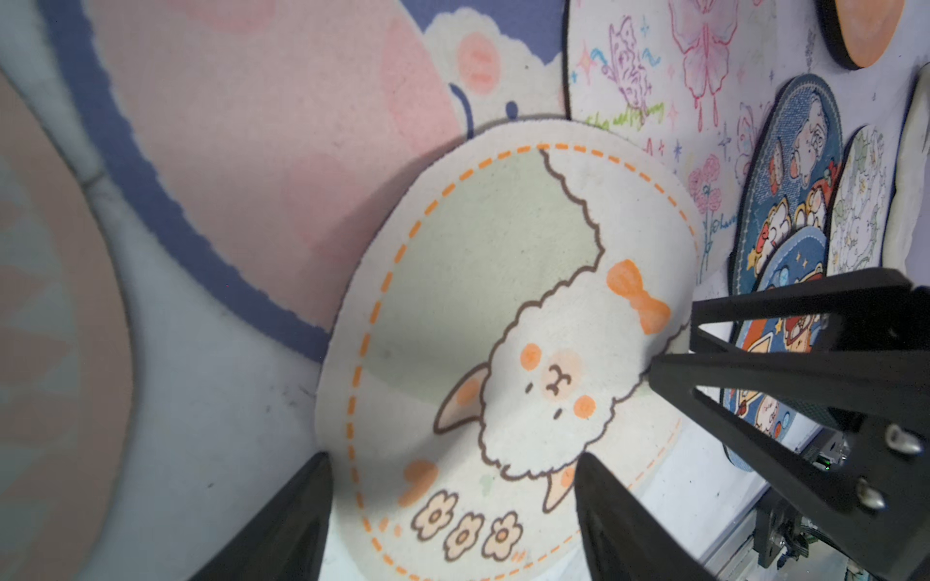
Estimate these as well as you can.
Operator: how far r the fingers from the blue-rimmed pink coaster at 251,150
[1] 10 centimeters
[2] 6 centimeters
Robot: 1
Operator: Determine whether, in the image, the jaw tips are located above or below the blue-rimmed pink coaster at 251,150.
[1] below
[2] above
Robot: 1
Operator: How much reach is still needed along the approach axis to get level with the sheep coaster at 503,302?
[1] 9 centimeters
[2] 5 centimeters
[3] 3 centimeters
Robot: 3
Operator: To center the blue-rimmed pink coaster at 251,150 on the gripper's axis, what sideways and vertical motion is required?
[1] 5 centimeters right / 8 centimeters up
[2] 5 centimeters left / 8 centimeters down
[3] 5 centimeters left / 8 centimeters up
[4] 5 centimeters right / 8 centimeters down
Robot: 3
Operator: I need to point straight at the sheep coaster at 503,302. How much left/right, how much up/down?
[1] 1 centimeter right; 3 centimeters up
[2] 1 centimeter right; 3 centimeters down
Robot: 1
